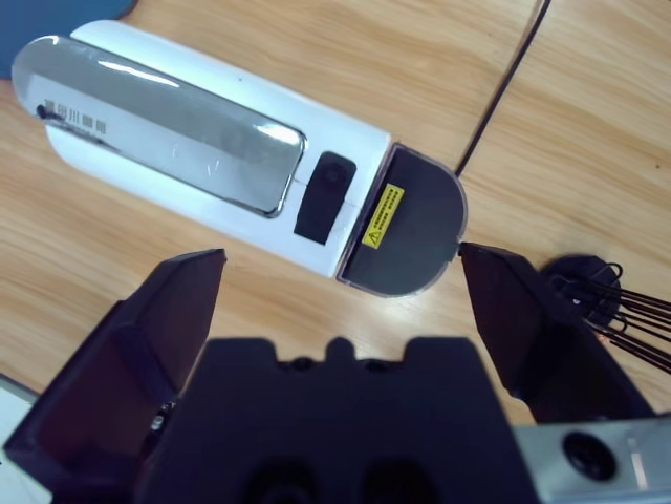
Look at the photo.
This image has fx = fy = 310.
> How far does the camera sit from the point at column 53, row 272?
A. 25 cm
B. 42 cm
C. 9 cm
D. 15 cm
B
> How far into the scene is the point at column 101, row 143, counting from the camera?
A. 11 cm
B. 17 cm
B
> Let me know whether the point at column 580, row 37 is farther from the camera than 60 cm.
A. Yes
B. No
B
> Is the point at column 213, row 131 nearer to the point the photo was taken from than the point at column 385, row 204?
A. No
B. Yes
B
> So how far away from us is the point at column 289, row 76 in this picture?
A. 127 cm
B. 55 cm
C. 84 cm
D. 36 cm
D
